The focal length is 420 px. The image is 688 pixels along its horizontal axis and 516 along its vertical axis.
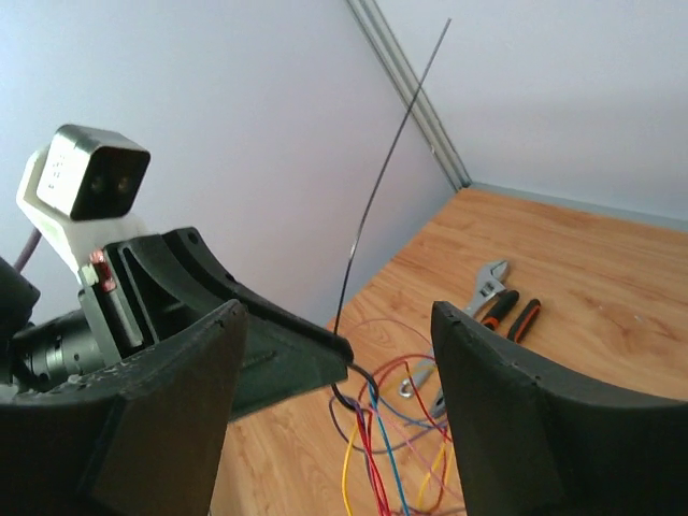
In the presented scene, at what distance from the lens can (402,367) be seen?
60.7 centimetres

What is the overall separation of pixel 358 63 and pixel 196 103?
286 mm

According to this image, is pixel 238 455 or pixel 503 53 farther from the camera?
pixel 238 455

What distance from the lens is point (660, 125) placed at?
457 millimetres

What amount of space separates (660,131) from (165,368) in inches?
22.41

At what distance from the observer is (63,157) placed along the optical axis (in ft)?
0.656

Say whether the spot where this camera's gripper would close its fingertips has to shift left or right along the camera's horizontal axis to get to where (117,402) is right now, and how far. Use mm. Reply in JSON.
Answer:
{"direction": "left", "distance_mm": 30}

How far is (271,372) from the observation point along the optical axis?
203 mm

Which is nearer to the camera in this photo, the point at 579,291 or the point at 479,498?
the point at 479,498

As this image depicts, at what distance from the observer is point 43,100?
0.556 meters

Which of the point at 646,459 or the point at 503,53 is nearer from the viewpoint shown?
the point at 646,459

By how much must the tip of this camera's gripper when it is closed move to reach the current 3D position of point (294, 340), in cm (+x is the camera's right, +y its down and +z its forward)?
(-1.6, 2.1, 5.3)

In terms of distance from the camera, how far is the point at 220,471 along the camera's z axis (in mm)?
677

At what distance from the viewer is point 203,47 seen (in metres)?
0.622

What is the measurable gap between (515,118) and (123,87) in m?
0.578

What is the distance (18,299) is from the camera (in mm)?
215

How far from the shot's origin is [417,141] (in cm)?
81.8

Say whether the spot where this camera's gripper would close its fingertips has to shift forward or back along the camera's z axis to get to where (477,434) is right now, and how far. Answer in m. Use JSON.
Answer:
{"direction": "back", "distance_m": 0.046}

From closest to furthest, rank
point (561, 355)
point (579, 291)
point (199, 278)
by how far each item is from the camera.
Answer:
point (199, 278)
point (561, 355)
point (579, 291)

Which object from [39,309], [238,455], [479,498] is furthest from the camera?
[238,455]

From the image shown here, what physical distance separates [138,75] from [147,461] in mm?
650

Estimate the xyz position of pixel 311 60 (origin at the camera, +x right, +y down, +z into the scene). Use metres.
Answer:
(-0.049, -0.324, 0.692)

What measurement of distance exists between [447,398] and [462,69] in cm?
62.5

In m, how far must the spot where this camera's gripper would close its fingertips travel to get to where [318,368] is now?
0.062

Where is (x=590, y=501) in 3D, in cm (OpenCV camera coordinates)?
(3.7, 3.7, 6.2)

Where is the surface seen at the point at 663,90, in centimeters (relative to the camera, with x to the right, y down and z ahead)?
(33.4, -17.0, 42.8)

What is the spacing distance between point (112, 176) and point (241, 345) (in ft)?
0.412
